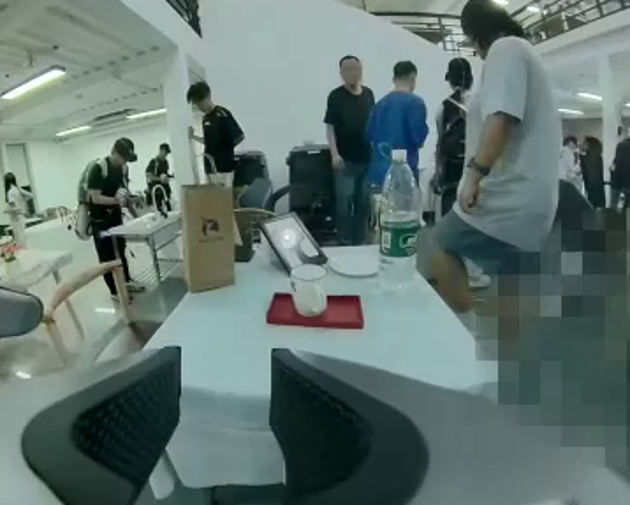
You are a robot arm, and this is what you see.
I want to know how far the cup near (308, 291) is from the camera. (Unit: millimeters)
536 mm

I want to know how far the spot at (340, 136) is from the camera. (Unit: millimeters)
2243 mm

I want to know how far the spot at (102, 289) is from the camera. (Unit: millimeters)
2213 mm

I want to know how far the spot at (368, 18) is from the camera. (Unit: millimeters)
2726 mm

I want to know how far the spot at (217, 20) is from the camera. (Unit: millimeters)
2600 mm

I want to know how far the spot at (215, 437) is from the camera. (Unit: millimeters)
377 mm

